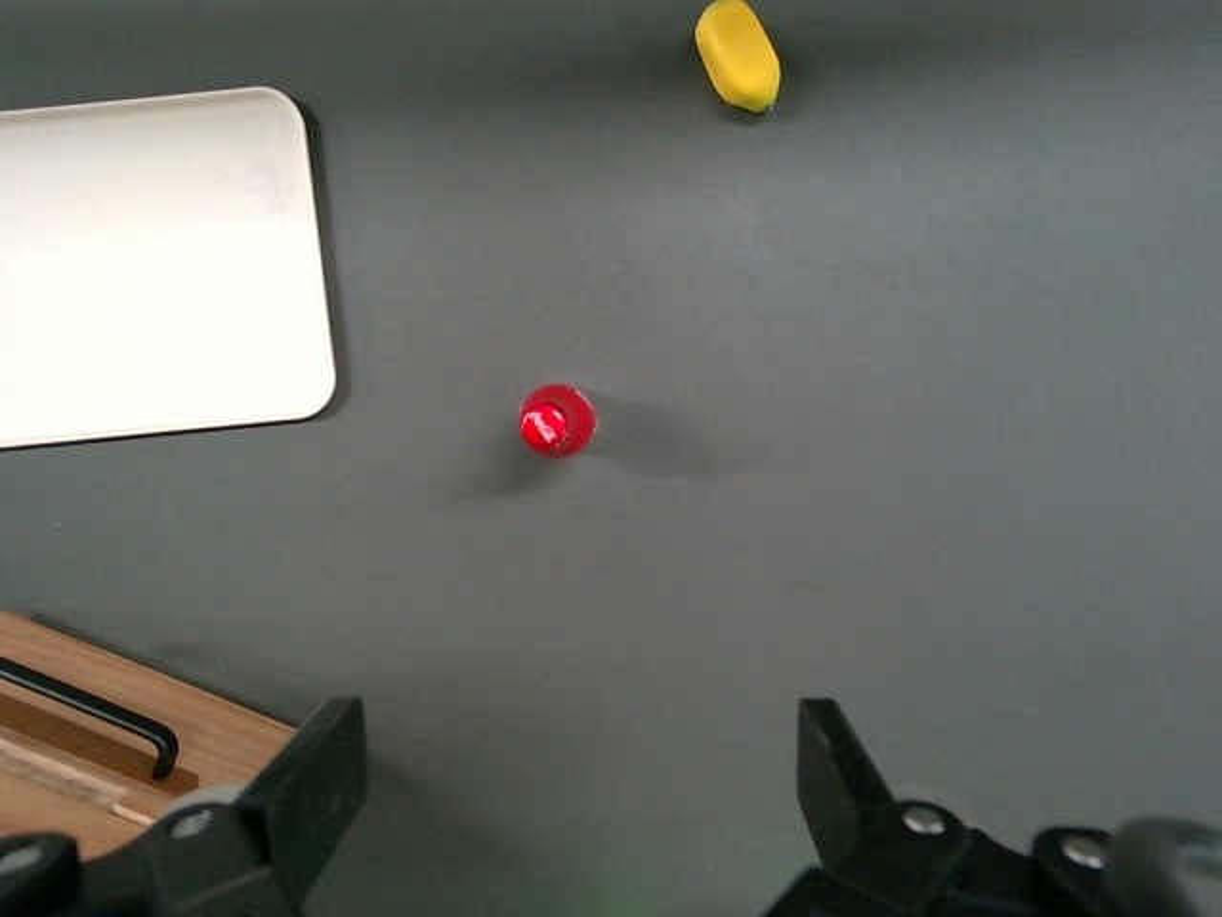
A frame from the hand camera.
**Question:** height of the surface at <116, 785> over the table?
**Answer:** 14.9 cm

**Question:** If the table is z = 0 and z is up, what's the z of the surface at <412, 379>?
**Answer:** 0.0 cm

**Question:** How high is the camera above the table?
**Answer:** 62.8 cm

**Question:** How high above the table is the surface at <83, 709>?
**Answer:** 11.3 cm

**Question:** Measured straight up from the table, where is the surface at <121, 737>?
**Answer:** 10.1 cm

